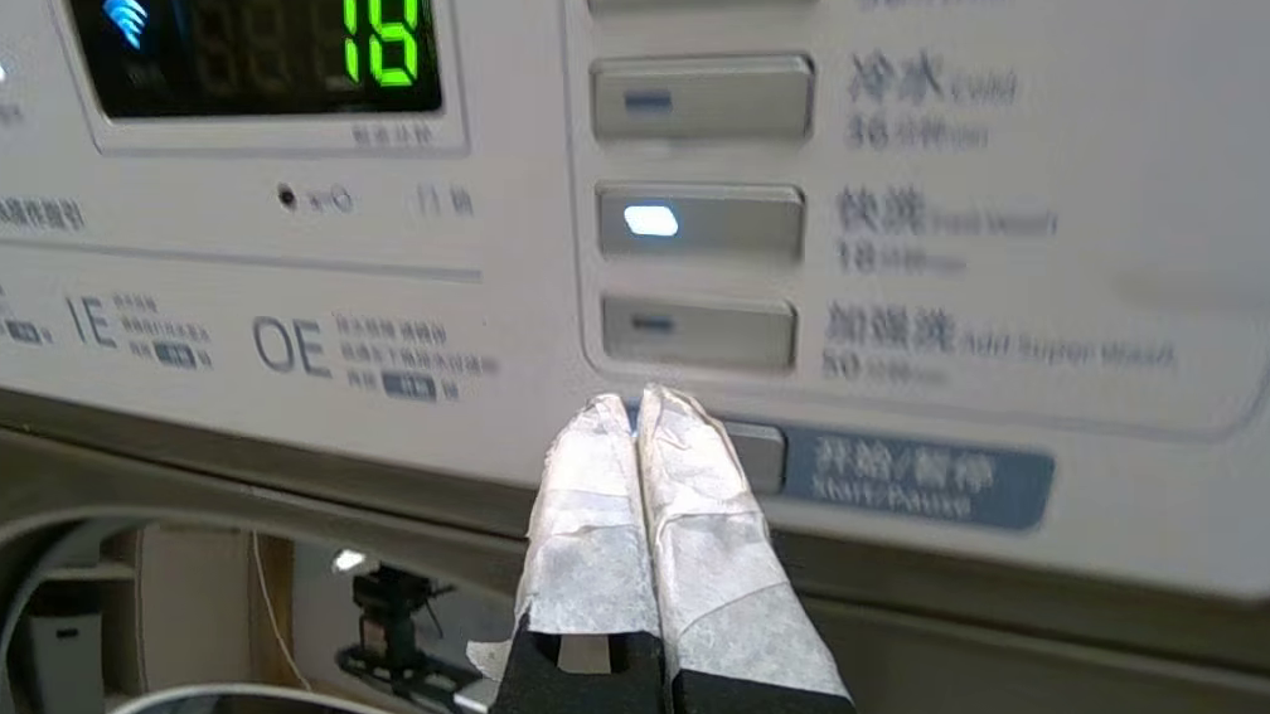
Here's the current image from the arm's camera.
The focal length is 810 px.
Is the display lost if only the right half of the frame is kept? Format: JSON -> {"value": "yes"}
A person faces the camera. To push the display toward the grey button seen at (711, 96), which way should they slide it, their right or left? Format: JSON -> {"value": "left"}
